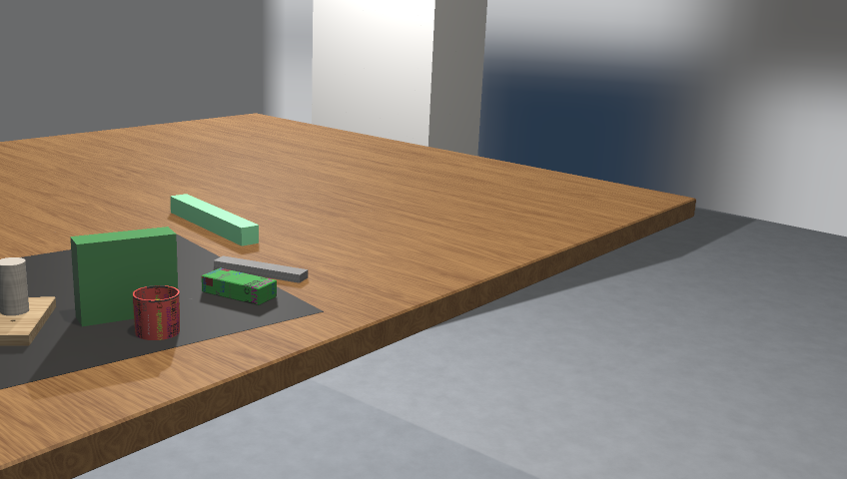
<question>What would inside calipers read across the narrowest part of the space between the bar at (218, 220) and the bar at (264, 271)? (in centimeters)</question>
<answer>7 cm</answer>
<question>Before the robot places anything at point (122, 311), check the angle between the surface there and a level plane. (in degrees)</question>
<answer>90°</answer>
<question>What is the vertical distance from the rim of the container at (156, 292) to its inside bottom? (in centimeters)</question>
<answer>3 cm</answer>
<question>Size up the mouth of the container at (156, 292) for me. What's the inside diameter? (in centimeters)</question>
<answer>4 cm</answer>
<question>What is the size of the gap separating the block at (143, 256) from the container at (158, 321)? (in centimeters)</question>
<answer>2 cm</answer>
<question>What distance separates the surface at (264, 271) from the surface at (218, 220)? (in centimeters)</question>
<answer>16 cm</answer>
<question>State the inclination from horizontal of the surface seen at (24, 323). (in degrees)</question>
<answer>0°</answer>
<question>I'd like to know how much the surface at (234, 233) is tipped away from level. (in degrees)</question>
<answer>90°</answer>
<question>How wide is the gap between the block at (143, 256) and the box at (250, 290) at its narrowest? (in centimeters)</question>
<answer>4 cm</answer>
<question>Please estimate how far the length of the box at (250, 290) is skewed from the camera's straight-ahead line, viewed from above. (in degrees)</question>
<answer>64°</answer>
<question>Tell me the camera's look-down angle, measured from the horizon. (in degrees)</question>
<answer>16°</answer>
